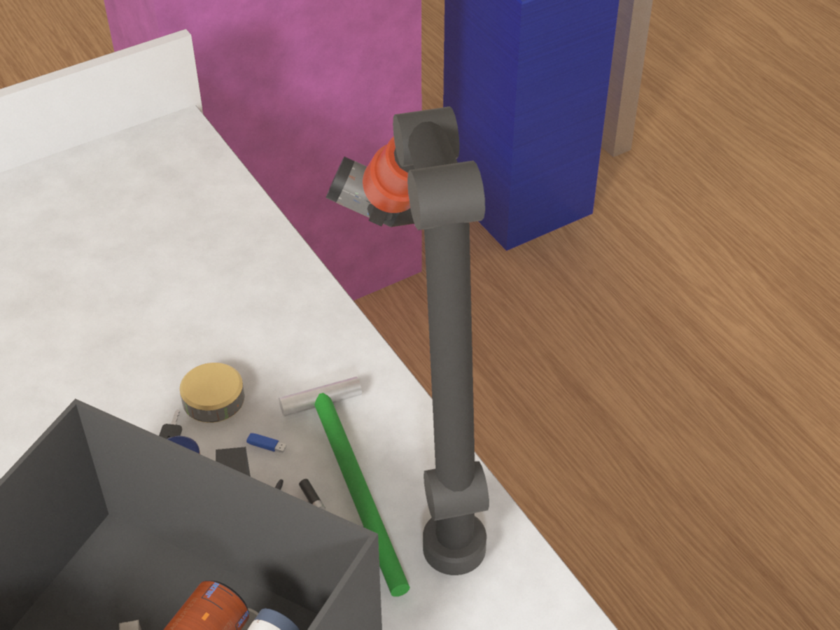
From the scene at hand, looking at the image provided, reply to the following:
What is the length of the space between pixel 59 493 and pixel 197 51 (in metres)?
1.198

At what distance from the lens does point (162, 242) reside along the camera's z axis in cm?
201.3

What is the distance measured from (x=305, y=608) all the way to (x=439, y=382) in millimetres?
353

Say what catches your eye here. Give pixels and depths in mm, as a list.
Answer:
- key (171, 428): 1755 mm
- can (212, 392): 1757 mm

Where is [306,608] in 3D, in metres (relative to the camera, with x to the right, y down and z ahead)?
(-0.136, 0.351, 1.564)

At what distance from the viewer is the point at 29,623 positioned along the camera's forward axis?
61.05 inches

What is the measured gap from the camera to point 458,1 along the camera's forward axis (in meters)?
3.053

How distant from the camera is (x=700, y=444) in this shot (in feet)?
9.539

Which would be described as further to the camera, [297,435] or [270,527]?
[297,435]

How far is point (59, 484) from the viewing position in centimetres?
153.0

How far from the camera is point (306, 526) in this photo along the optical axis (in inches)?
56.23

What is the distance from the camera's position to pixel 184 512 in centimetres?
155.1

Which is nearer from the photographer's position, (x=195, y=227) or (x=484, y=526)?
(x=484, y=526)

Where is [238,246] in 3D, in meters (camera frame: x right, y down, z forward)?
(-0.279, -0.105, 2.006)

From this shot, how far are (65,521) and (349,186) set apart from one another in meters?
0.552

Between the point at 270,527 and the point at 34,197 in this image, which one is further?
the point at 34,197

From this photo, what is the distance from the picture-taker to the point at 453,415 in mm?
1437

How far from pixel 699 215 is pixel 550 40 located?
2.489 feet
